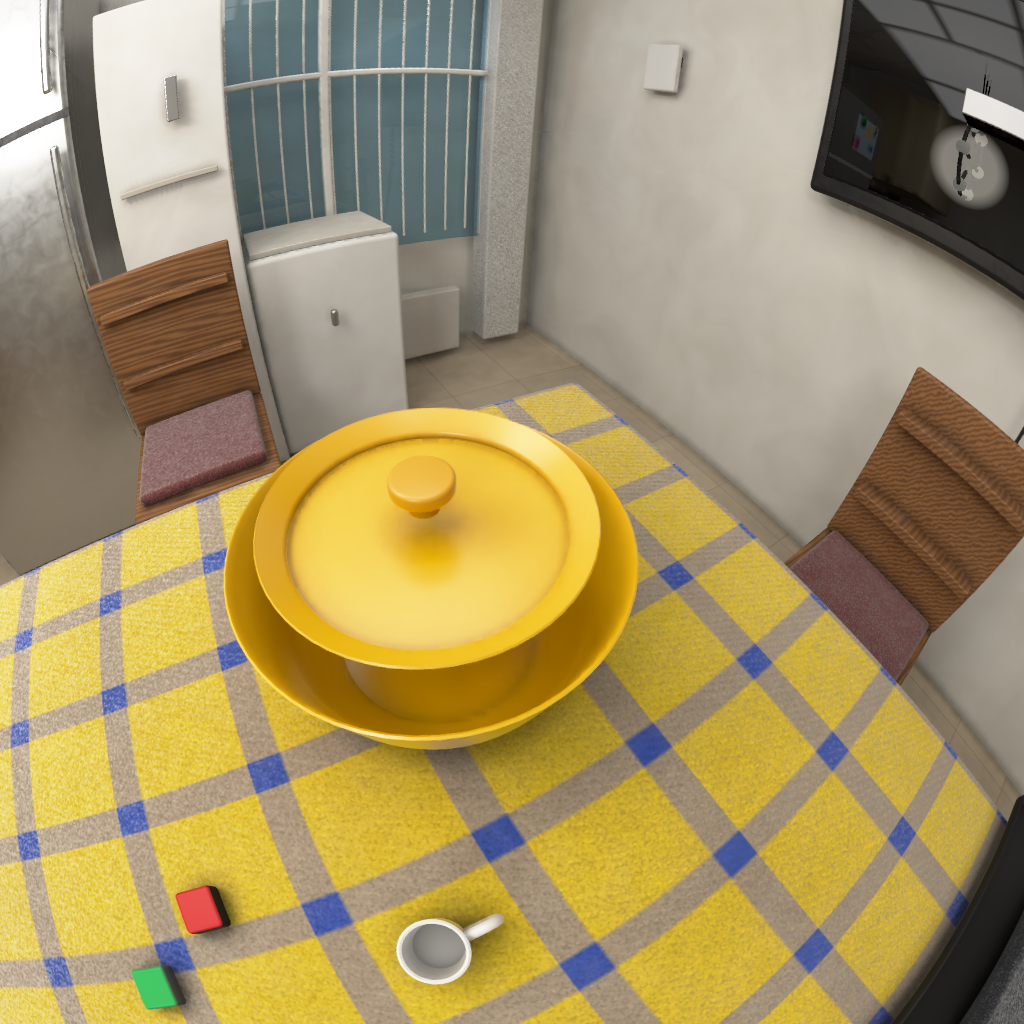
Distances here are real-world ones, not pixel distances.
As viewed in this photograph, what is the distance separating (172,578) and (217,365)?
0.972m

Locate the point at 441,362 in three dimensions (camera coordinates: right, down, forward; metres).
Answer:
(-0.382, -0.810, 2.531)

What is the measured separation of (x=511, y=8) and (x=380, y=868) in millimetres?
2799

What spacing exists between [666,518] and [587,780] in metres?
0.411

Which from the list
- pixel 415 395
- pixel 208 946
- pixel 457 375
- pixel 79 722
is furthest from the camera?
pixel 457 375

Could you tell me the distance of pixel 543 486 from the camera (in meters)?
0.467

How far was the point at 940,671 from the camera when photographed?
123.3 centimetres

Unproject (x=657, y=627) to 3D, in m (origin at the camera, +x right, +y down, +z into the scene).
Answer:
(0.182, 0.144, 0.577)

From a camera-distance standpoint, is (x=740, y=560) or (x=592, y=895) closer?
(x=592, y=895)

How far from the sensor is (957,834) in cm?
33.8

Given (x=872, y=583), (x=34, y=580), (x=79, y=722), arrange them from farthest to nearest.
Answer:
(x=872, y=583)
(x=34, y=580)
(x=79, y=722)

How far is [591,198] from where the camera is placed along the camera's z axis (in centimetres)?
202.5

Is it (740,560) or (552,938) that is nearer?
(552,938)

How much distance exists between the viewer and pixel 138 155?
2.789ft

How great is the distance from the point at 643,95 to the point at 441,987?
2.570 metres

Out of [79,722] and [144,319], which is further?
[144,319]

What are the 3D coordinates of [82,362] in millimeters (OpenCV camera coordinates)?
(-1413, -492, 1103)

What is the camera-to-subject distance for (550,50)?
1.713m

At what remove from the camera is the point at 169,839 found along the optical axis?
33.7 cm

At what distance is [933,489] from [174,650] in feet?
4.848

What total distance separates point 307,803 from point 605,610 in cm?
35.9

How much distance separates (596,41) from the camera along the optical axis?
1479mm

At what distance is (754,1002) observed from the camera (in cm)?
25.4
